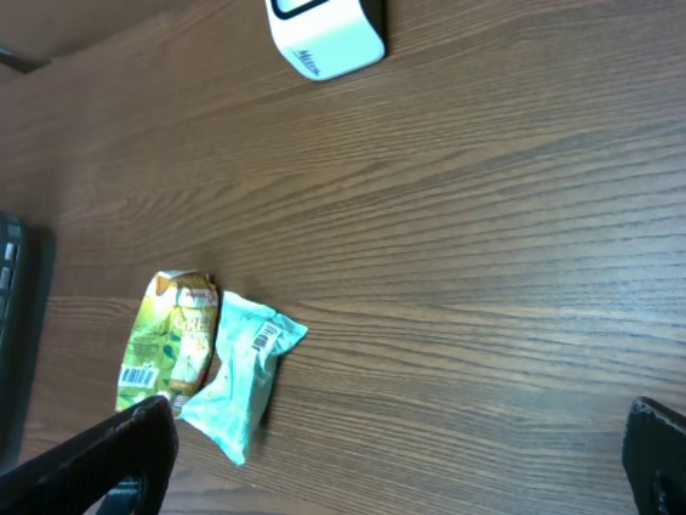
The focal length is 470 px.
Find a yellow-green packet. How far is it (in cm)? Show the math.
Position in the image: (170, 341)
Edges: (130, 335), (210, 355)
Apparent span = sqrt((210 - 130)**2 + (355 - 335)**2) = 82 px
Actual span ~ 7.4 cm
Depth = focal length * actual span / apparent span = 470 * 7.4 / 82 = 42.4 cm
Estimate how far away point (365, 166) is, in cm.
40.5
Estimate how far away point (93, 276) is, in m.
0.579
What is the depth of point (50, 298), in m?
0.620
